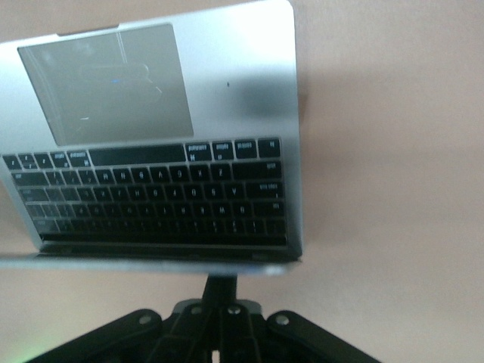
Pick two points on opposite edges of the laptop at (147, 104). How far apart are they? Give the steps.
Real span ≈ 21.9 cm
Endpoints: (144, 20), (153, 260)
Apparent span = √((153 − 144)² + (260 − 20)²) = 240 px
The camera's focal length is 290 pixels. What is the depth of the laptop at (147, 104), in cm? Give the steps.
Depth = focal length × real span ÷ apparent span = 290 × 21.9 ÷ 240 = 26.5 cm
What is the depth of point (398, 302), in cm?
28.4
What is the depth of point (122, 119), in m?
0.24
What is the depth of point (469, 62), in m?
0.19
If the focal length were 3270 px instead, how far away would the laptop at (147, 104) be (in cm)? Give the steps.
Depth = focal length × real span ÷ apparent span = 3270 × 21.9 ÷ 240 = 298.4 cm
